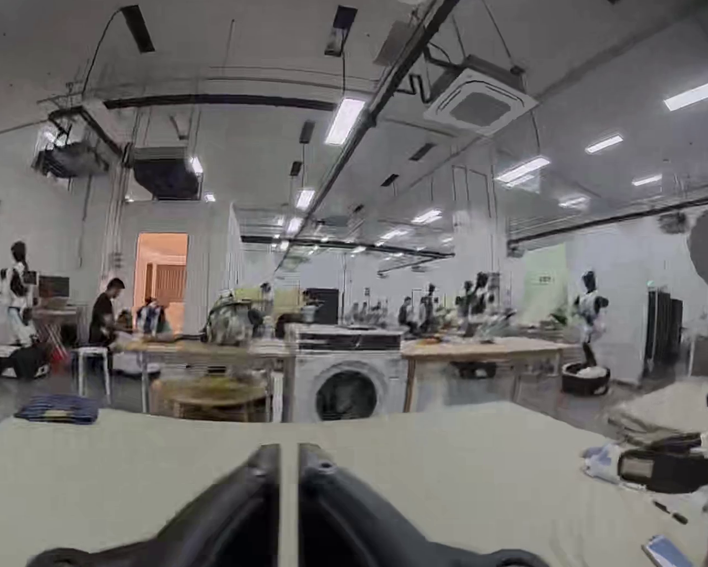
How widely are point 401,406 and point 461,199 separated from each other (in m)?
6.52

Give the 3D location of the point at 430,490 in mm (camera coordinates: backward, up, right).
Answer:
(-646, -486, 209)

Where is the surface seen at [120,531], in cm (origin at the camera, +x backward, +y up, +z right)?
(-31.6, -43.1, -37.6)

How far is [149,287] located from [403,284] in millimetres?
6574

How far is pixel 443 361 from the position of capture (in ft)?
6.02

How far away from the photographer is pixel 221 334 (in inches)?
64.28

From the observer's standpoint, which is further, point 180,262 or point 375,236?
point 375,236

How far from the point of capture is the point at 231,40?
391.7 cm

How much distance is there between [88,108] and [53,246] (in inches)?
110.80

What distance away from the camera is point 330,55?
4612 millimetres

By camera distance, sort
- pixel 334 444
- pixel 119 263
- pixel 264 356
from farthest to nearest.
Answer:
pixel 119 263
pixel 264 356
pixel 334 444

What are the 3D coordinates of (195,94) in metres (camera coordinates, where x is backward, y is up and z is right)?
(-3.385, 2.608, -1.967)

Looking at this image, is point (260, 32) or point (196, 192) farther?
point (196, 192)

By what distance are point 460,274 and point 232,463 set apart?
6979 mm

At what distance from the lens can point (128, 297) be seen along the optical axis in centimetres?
525.2

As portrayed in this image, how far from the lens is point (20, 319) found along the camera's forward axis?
79.70 inches

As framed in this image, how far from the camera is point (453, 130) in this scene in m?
7.02

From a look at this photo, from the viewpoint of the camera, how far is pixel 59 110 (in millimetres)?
2666

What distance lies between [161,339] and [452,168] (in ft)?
24.91

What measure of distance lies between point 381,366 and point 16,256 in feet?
12.67

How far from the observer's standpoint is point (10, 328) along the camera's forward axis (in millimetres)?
1960

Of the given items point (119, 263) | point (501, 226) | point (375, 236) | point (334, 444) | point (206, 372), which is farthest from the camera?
point (375, 236)
